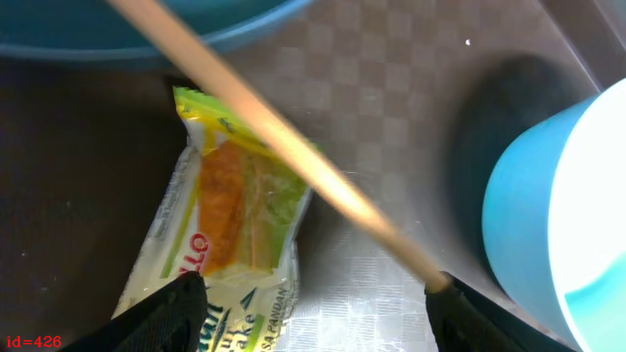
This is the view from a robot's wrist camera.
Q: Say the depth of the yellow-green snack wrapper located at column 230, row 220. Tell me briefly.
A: I'd estimate 11.5 cm.
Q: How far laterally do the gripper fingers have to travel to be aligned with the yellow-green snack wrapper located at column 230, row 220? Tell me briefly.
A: Roughly 3.0 cm to the left.
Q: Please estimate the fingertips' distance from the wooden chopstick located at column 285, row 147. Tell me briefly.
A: Approximately 4.9 cm.
